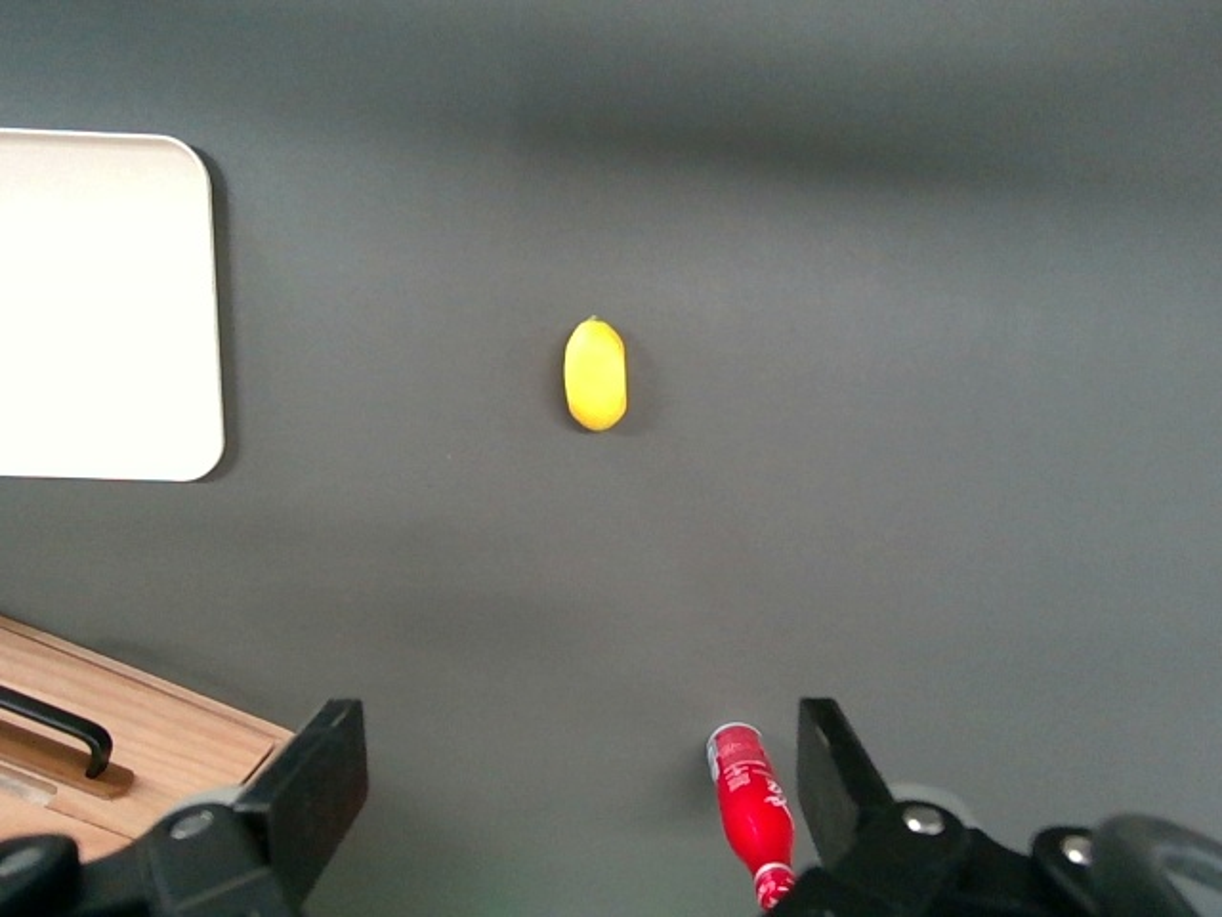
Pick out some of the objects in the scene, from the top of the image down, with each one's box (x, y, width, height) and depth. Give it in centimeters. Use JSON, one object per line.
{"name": "white tray", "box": [0, 130, 223, 351], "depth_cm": 58.1}
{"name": "yellow mango", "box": [563, 317, 65, 115], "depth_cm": 55.5}
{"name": "wooden box", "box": [0, 617, 292, 243], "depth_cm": 57.3}
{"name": "red bottle", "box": [706, 722, 88, 187], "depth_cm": 51.6}

